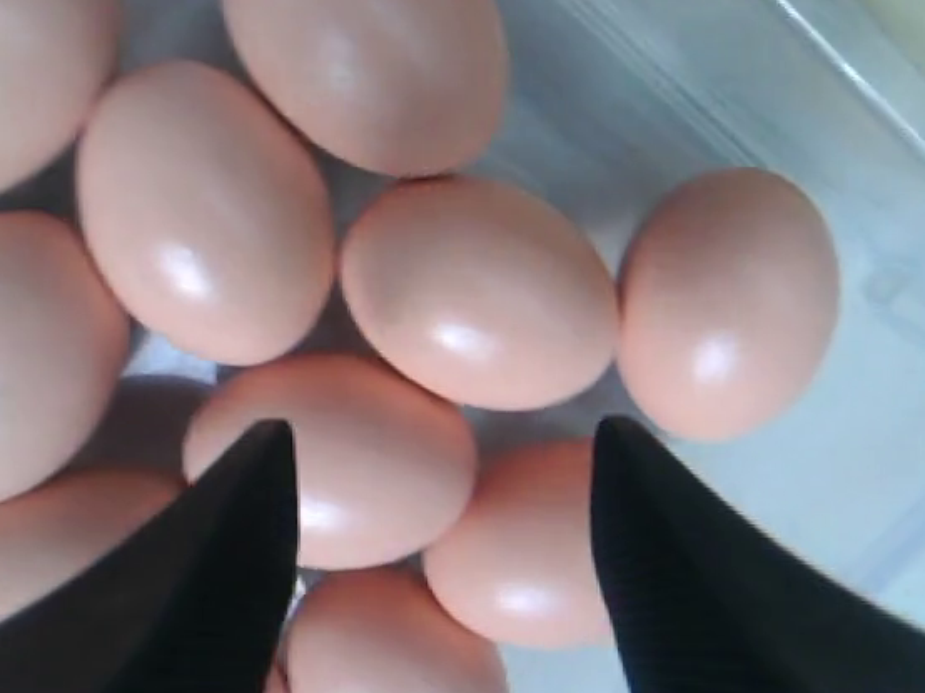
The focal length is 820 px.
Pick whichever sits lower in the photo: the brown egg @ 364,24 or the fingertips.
the fingertips

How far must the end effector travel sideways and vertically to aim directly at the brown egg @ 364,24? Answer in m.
0.013 meters left, then 0.062 meters up

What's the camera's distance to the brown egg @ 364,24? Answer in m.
approximately 0.129 meters

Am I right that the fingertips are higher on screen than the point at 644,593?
yes

